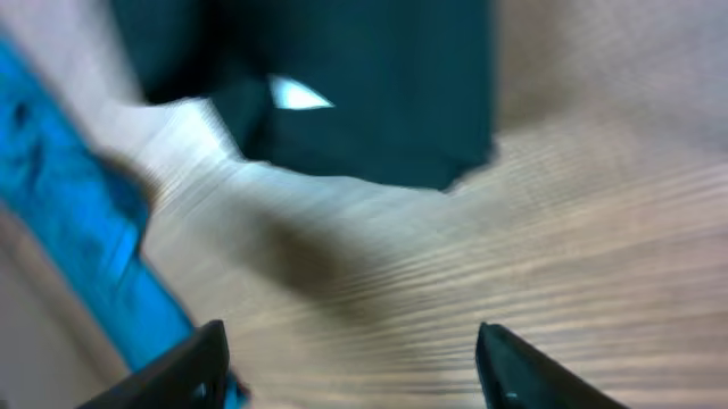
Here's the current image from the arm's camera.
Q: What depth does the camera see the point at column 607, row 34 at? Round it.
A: 15 centimetres
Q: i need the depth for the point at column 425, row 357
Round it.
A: 27 centimetres
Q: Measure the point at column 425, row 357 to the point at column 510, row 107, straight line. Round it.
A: 19 centimetres
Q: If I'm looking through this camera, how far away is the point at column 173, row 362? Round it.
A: 7 centimetres
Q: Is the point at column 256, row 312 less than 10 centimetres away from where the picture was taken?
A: nope
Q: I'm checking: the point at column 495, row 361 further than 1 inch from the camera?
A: yep
